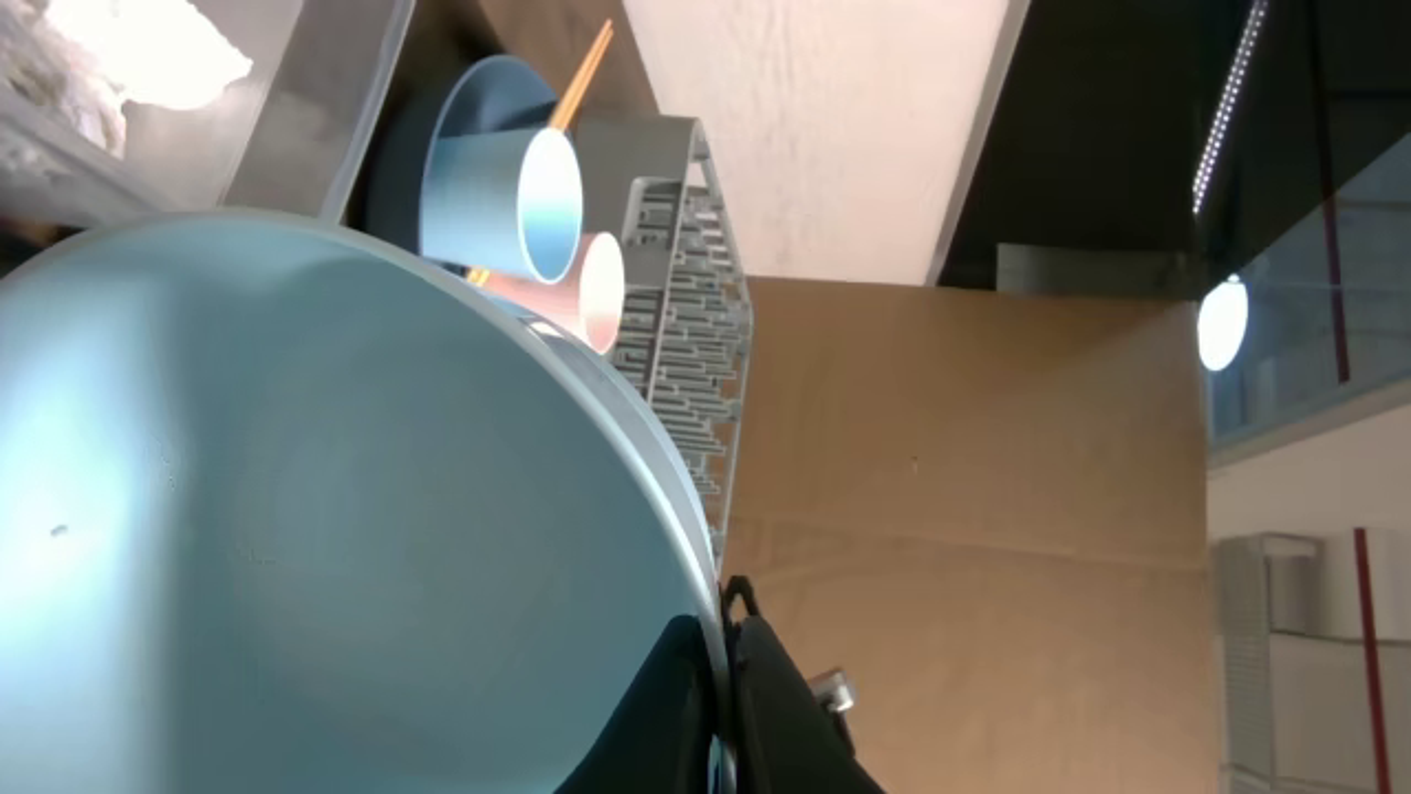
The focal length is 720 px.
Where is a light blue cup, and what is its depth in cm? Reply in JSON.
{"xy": [501, 188], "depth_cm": 33.0}
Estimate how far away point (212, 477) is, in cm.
11.7
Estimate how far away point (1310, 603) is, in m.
2.497
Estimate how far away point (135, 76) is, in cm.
20.3
